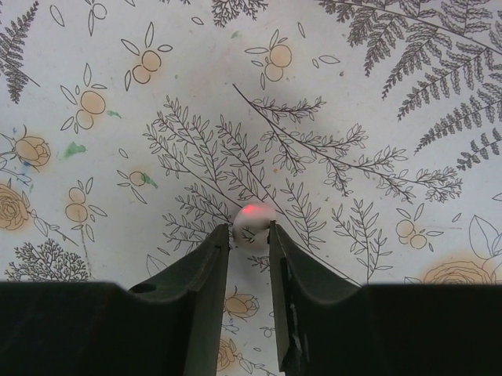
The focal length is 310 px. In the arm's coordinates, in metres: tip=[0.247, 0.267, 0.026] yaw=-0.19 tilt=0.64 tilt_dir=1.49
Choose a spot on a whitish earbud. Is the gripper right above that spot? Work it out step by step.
Whitish earbud: pixel (252, 223)
Going straight down, the gripper lands at: (250, 222)
Offset right in the picture ≈ 0.001 m
Offset up in the picture ≈ -0.001 m
Picture right, in the arm's axes = (cos(yaw), sin(yaw)) = (cos(-0.19), sin(-0.19)) = (0.982, -0.189)
Picture up, in the arm's axes = (-sin(yaw), cos(yaw)) = (0.189, 0.982)
Move = offset right × picture right + offset up × picture up = 0.001 × (0.982, -0.189) + (-0.001) × (0.189, 0.982) = (0.001, -0.001) m
Goal = tip + move = (0.247, 0.267) + (0.001, -0.001) = (0.248, 0.266) m
Length of the move = √(0.001² + (-0.001)²) = 0.001 m
Lined up (within 0.02 m)? 0.001 < 0.02, so yes
